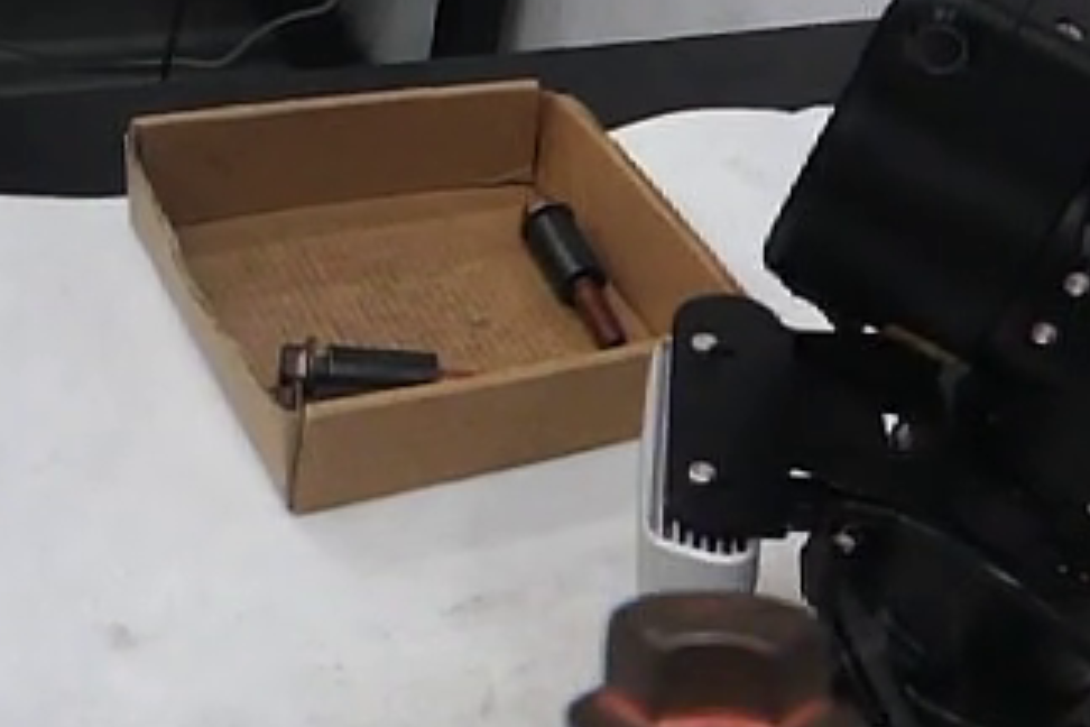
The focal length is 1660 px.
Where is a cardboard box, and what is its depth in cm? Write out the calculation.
Position in the image: (324, 217)
Opposite edges: (189, 322), (680, 219)
Size in pixels = √((680 - 189)² + (322 - 219)²) = 502 px
Real size ≈ 16.6 cm
Depth = focal length · real size / size in pixels = 1660 · 16.6 / 502 = 54.9 cm
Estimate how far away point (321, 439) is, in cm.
45.5
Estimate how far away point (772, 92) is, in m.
0.733
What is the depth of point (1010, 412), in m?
0.329
